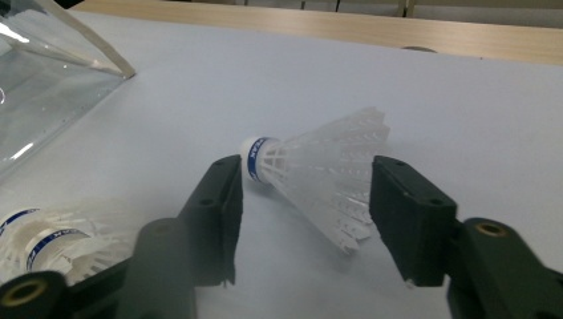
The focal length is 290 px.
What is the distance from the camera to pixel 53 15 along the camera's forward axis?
202mm

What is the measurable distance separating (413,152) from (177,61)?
0.23 meters

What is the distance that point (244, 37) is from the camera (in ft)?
0.95

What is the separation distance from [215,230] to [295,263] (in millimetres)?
76

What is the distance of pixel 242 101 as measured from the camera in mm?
225

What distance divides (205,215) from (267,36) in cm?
25.3

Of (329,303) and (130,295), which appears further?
(329,303)

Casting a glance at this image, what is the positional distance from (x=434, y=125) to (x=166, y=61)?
9.50 inches

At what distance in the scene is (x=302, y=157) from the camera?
4.93 inches

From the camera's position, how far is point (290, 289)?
132 millimetres

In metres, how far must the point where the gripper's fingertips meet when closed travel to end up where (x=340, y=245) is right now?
0.05

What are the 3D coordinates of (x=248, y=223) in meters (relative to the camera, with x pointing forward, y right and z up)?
(0.156, -0.017, -0.035)

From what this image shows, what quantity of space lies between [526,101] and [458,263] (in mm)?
181

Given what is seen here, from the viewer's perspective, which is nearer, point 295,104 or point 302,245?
point 302,245

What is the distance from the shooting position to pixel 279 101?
0.22 metres

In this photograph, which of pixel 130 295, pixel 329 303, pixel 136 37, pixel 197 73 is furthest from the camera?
pixel 136 37

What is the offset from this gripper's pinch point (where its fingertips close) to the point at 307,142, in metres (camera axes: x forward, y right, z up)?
(0.015, 0.003, 0.014)

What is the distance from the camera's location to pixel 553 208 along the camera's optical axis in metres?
0.14

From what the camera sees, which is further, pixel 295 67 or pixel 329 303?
pixel 295 67

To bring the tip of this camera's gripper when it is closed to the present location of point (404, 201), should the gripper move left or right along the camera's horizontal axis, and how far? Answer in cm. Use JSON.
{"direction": "right", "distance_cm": 2.5}

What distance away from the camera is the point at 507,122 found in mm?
179

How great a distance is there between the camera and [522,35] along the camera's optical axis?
0.905 ft

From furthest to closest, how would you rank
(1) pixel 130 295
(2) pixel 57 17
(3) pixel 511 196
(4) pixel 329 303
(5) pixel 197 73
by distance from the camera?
(5) pixel 197 73 > (2) pixel 57 17 > (3) pixel 511 196 > (4) pixel 329 303 > (1) pixel 130 295

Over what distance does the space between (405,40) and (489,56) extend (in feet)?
0.24

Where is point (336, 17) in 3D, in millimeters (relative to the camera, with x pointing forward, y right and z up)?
(340, 66, 166)

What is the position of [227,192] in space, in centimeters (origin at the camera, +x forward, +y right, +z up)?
(8.2, -1.5, -0.9)

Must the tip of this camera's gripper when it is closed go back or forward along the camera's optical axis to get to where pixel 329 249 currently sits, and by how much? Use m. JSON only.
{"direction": "forward", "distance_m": 0.029}
